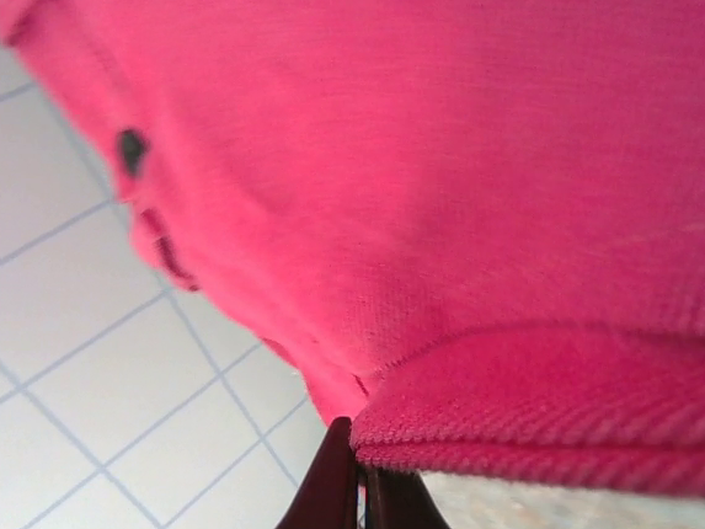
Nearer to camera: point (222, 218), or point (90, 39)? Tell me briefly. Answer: Going with point (222, 218).
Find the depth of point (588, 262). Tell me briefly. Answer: Around 9.2 cm.
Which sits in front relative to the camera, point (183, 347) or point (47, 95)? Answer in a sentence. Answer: That would be point (47, 95).
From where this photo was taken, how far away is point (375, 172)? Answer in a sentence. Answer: That's 11.8 cm.
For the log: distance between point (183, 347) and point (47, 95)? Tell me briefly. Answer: 16.9 cm
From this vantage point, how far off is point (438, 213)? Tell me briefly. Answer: Roughly 11.1 cm.
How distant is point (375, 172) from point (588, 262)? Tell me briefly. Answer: Looks like 5.2 cm.
